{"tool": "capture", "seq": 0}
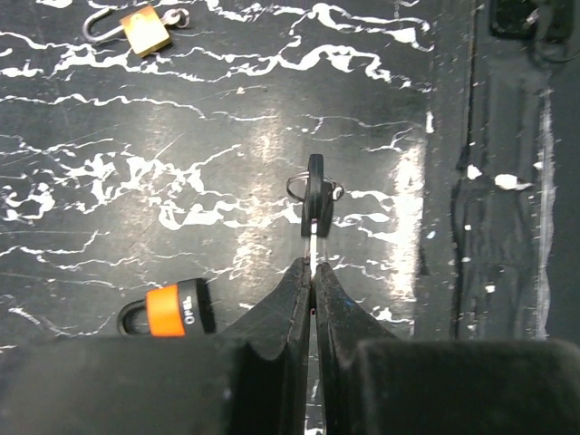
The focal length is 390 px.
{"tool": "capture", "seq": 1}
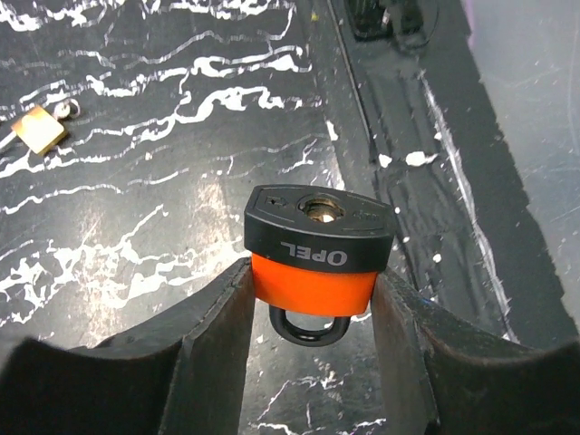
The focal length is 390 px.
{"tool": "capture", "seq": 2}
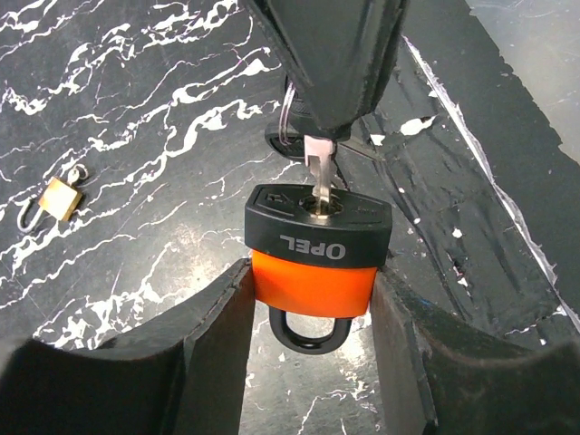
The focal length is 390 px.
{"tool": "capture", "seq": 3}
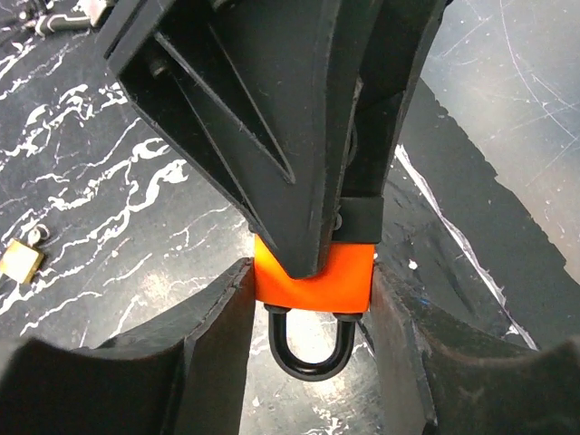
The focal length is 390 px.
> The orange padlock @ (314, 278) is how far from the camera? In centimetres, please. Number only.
13.1
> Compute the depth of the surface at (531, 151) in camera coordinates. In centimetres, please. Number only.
29.2
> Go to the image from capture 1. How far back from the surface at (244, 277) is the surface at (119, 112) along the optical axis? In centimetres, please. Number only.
24.5
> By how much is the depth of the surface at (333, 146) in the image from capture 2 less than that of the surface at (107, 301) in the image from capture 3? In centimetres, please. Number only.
25.1
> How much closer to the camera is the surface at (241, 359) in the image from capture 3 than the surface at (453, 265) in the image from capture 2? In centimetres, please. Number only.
15.8
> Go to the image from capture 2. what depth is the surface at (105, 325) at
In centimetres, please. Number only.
35.7
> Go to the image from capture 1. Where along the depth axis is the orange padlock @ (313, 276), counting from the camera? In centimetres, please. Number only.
12.2
